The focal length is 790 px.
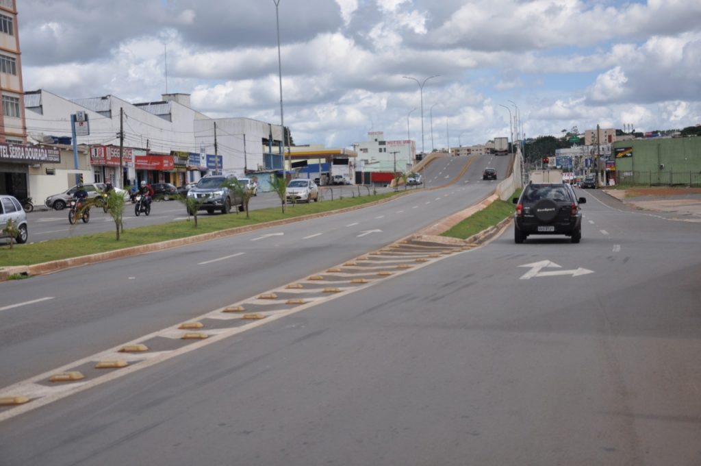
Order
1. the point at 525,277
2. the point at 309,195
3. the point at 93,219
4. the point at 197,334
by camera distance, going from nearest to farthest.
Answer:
the point at 197,334 → the point at 525,277 → the point at 93,219 → the point at 309,195

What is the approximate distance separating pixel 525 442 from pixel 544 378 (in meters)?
1.82

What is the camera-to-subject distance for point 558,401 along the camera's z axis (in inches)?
252

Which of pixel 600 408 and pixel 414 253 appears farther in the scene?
pixel 414 253

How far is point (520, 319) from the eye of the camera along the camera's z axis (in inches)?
396

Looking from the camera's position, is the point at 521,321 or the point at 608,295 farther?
the point at 608,295

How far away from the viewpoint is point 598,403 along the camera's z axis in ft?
20.8

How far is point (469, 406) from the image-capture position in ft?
20.5

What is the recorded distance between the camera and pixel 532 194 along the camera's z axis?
2291 centimetres

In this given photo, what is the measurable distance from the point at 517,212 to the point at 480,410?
17.0m

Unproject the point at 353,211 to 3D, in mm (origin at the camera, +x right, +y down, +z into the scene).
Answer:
(177, -1240, 45250)

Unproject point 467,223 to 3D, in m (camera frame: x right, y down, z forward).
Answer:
(4.67, -0.37, 31.30)

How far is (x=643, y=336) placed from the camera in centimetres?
905

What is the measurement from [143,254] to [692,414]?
17.9 m

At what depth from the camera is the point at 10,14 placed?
58.5 metres

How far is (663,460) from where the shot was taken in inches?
198

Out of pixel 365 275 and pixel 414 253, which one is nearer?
pixel 365 275

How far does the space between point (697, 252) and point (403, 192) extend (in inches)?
1820

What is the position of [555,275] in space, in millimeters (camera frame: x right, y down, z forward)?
(3735, 779, 14336)

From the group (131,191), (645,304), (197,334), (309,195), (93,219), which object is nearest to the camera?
(197,334)

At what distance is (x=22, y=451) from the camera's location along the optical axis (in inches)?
213

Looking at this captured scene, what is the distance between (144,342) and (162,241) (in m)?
15.4

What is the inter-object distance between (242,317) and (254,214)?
2732 centimetres
